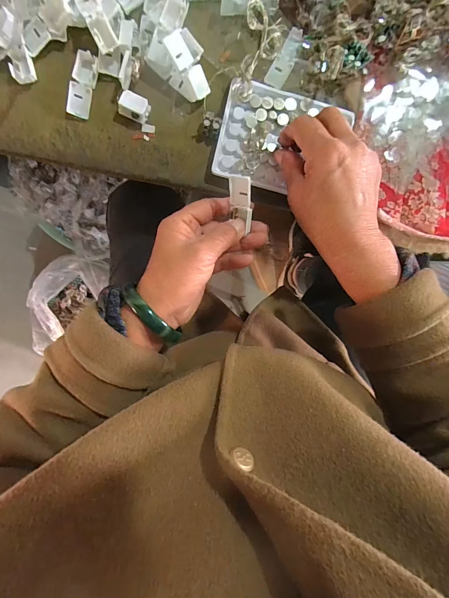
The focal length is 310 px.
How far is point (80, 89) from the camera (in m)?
0.28
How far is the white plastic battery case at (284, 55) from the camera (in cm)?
30.5
